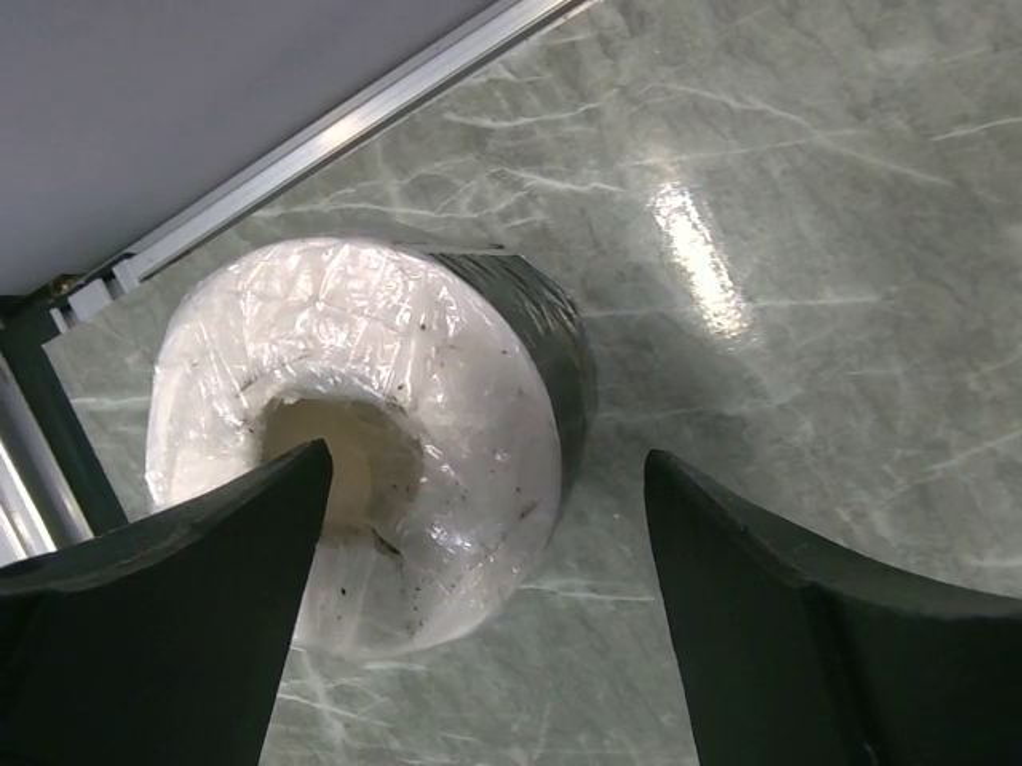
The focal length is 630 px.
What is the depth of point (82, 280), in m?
0.281
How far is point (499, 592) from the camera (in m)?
0.134
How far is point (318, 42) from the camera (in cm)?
21.5
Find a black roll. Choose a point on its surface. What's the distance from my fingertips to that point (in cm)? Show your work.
Where the fingertips would meet: at (484, 461), depth ≈ 14.9 cm
Black roll: at (431, 401), depth ≈ 13.0 cm
Forward = object depth − fingertip depth = 13.0 − 14.9 = -1.9 cm
Right of the fingertips ≈ -1.0 cm
Down from the fingertips ≈ -1.5 cm
Total distance = √(forward² + right² + down²) = √((-1.9)² + (-1.0)² + (-1.5)²) = 2.6 cm
